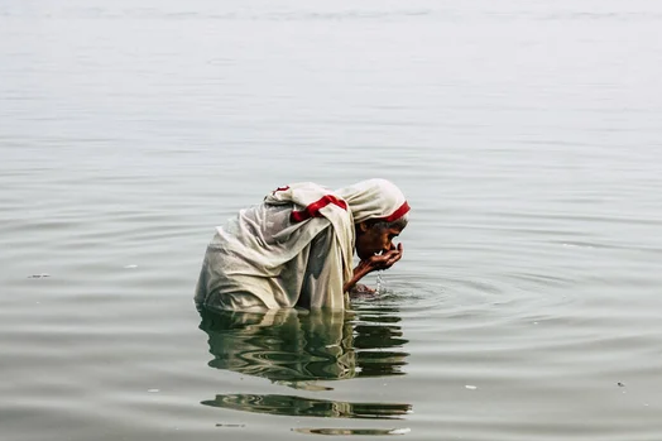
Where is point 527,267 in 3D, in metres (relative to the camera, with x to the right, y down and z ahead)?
(1.60, 0.38, 10.68)

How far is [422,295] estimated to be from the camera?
9660 millimetres

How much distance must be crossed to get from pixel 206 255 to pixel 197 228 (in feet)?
13.6

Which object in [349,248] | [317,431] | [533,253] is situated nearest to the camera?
[317,431]

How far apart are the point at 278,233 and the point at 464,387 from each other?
149cm

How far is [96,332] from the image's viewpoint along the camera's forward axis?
27.9ft

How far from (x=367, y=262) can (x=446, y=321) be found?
0.97m

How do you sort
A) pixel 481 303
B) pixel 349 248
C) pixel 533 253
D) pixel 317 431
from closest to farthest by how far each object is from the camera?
pixel 317 431 < pixel 349 248 < pixel 481 303 < pixel 533 253

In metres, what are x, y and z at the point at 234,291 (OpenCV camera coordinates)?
(-0.60, 0.44, 8.16)

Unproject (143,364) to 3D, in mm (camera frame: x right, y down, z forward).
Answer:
(-1107, 850, 7758)

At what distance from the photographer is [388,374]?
7.56m

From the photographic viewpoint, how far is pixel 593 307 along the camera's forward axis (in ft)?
30.6

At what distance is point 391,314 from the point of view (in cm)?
898

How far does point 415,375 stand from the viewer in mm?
7520

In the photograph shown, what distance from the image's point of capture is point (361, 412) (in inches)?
267

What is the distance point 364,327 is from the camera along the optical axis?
8.59m

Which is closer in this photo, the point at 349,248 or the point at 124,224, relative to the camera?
the point at 349,248

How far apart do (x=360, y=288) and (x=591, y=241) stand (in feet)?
10.7

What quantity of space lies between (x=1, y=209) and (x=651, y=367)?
7.56m

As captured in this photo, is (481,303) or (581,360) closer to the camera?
(581,360)

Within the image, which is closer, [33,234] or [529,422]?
[529,422]

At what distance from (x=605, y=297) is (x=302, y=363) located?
2.90 m

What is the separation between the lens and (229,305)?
8327mm
